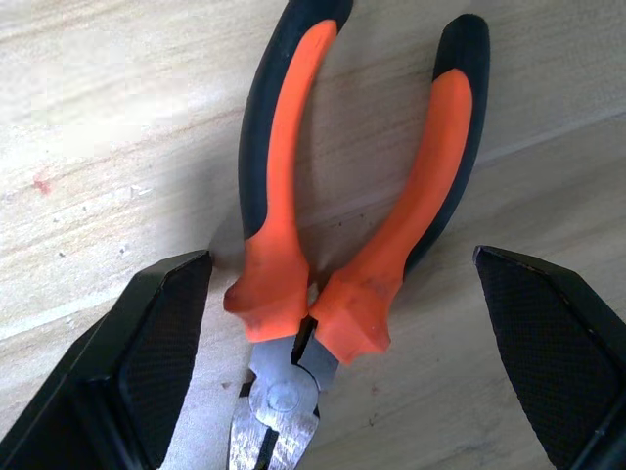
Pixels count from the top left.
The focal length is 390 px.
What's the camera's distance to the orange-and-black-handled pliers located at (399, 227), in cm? Looks like 9.6 cm.
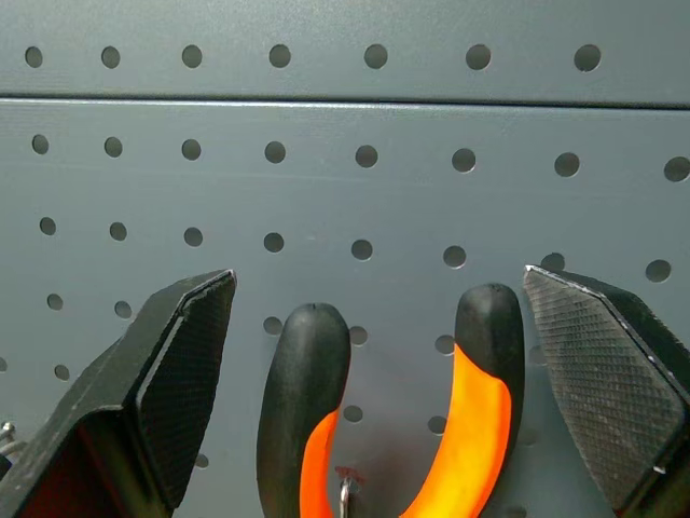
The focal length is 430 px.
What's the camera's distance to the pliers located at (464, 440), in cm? Looks like 10.1 cm.
